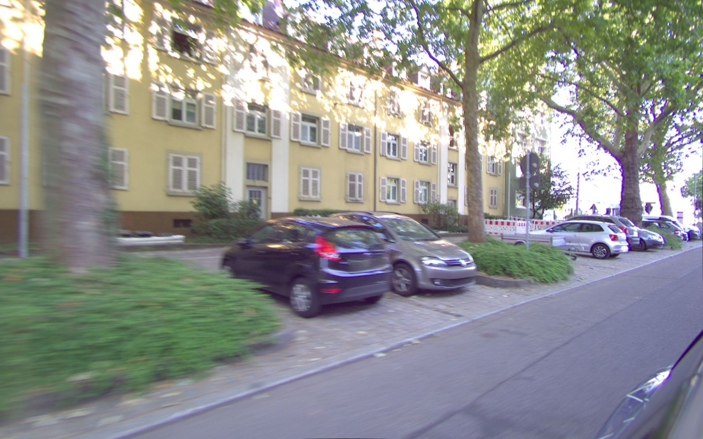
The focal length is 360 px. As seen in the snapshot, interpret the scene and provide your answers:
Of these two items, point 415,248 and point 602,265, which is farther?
point 602,265

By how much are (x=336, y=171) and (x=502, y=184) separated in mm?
20012

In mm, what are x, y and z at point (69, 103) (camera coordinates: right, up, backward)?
(-3094, 1204, -4057)

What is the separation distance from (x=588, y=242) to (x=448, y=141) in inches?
605

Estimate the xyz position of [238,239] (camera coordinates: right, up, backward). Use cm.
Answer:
(-203, -43, -682)

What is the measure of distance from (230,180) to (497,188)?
2560 cm

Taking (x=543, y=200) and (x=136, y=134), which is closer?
(x=136, y=134)

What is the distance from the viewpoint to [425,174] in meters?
27.0

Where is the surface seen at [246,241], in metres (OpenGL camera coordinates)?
(-1.86, -0.46, -6.76)

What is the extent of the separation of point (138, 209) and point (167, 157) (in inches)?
95.4

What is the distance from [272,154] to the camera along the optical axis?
18735 mm

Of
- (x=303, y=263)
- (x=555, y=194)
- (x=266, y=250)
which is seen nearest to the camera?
(x=303, y=263)

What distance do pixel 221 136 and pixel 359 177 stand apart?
346 inches

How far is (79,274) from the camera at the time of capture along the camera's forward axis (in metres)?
3.99

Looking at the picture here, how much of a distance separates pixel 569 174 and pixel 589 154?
3.19m

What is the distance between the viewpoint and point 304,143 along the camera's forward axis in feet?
66.0

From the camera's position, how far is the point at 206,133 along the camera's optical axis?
16.7 m

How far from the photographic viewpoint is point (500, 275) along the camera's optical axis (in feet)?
27.6

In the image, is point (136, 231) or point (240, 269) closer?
point (240, 269)

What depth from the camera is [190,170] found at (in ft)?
53.4

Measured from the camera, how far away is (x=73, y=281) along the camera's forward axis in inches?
150

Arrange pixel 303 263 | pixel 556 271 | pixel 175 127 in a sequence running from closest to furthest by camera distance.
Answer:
pixel 303 263, pixel 556 271, pixel 175 127

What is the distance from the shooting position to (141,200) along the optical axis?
15055mm
